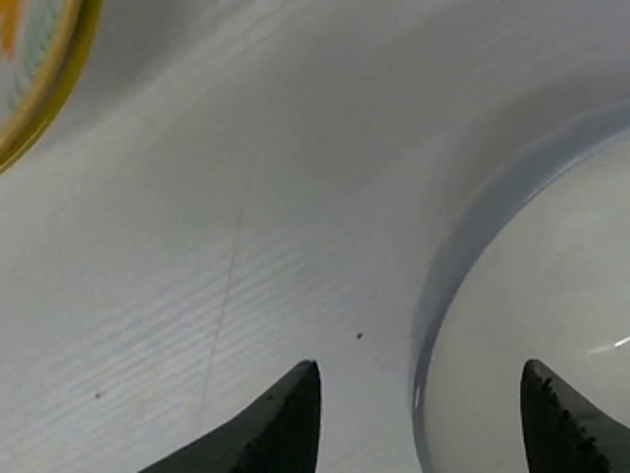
Compare the spot at pixel (549, 26) with the spot at pixel (51, 398): which one is closer to the camera? Answer in JSON.
Answer:
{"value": "spot at pixel (549, 26)"}
Compare the spot at pixel (125, 446) with the spot at pixel (202, 137): which one is closer to the camera? Answer in JSON.
Answer:
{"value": "spot at pixel (202, 137)"}
Compare the spot at pixel (571, 432) with the spot at pixel (153, 139): which one is closer to the camera? Answer in JSON.
Answer:
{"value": "spot at pixel (571, 432)"}
